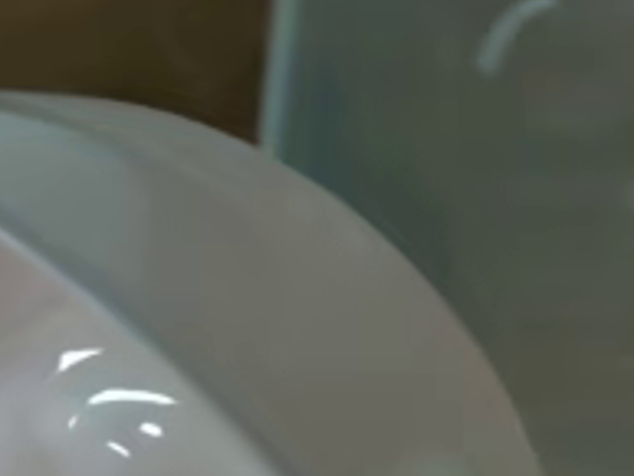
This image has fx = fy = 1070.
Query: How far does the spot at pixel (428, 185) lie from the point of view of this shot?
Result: 0.441 m.
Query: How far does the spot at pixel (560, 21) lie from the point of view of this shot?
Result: 0.411 m.
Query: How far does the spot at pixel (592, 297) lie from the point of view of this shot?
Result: 0.387 m.
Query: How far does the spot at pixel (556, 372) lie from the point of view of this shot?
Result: 0.392 m.
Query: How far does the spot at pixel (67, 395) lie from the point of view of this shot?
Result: 0.155 m.
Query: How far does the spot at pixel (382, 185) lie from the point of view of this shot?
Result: 0.442 m.
